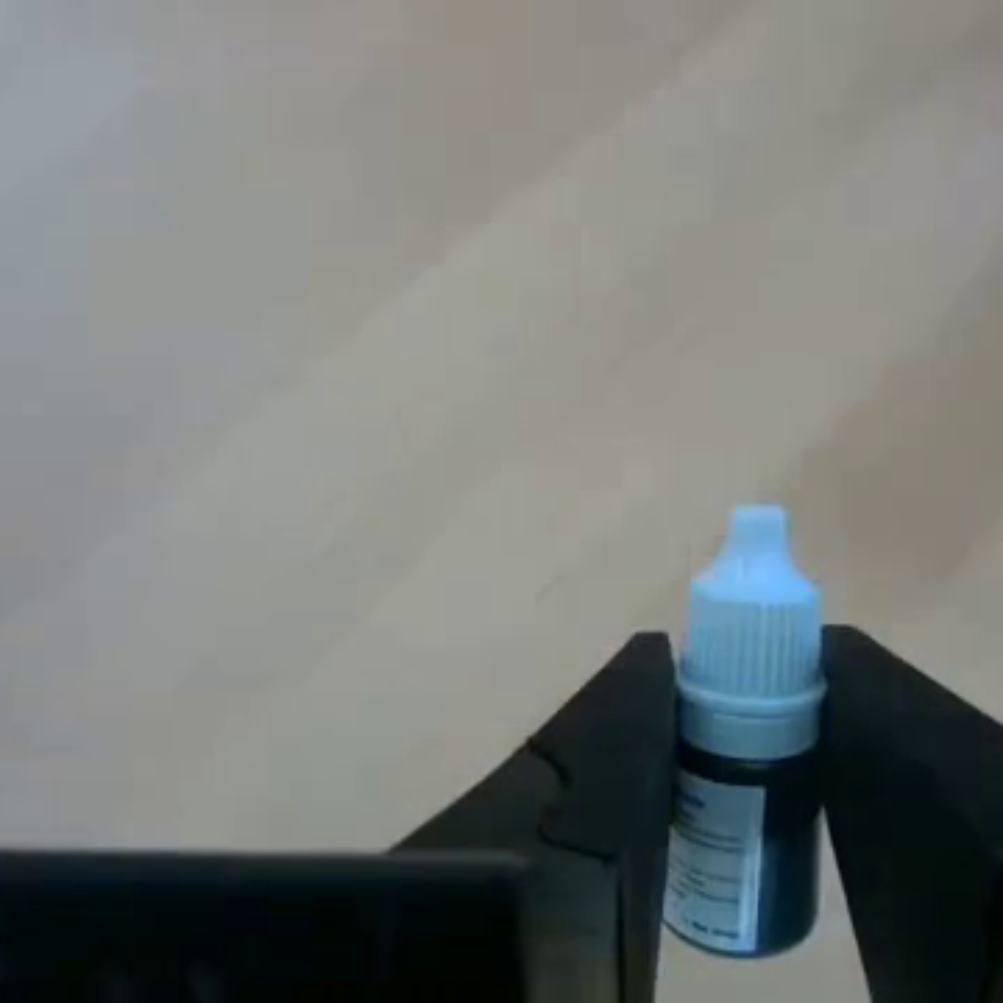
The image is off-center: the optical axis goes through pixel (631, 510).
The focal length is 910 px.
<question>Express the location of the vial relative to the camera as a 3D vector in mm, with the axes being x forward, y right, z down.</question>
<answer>[94, 11, 41]</answer>
